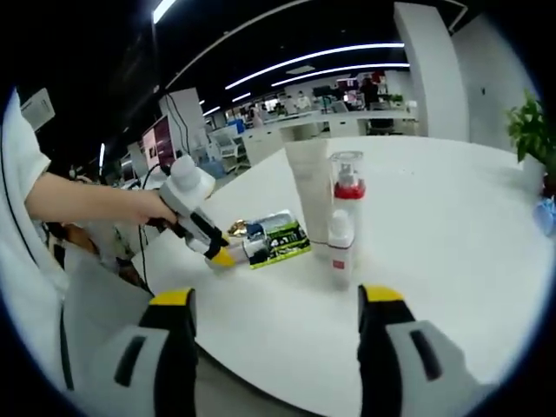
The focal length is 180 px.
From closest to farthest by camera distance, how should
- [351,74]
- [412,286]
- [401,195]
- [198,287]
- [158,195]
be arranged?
[412,286]
[158,195]
[198,287]
[401,195]
[351,74]

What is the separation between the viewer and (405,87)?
3.516m

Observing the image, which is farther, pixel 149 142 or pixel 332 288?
pixel 149 142

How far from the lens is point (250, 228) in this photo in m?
0.419

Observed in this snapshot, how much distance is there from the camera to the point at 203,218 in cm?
31.5

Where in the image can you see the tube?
(306, 186)

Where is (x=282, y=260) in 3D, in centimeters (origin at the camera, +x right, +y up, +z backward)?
(1.1, -9.2, -30.9)

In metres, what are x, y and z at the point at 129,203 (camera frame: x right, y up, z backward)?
(-0.213, 0.006, -0.199)

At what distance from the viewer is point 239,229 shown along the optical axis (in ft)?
1.399

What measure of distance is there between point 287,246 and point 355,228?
0.489ft

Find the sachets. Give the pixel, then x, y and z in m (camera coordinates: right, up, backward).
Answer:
[278, 239], at (0.004, -0.063, -0.356)

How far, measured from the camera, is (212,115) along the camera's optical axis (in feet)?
16.245

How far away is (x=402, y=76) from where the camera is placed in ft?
11.151

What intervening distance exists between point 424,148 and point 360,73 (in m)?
5.530

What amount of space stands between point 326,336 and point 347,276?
8.2 centimetres

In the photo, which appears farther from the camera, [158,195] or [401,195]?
[401,195]

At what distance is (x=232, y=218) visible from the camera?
1.600 feet

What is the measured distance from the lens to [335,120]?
6.906 ft

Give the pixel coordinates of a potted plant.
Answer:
(531, 129)

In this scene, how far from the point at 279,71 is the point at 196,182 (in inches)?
230.93
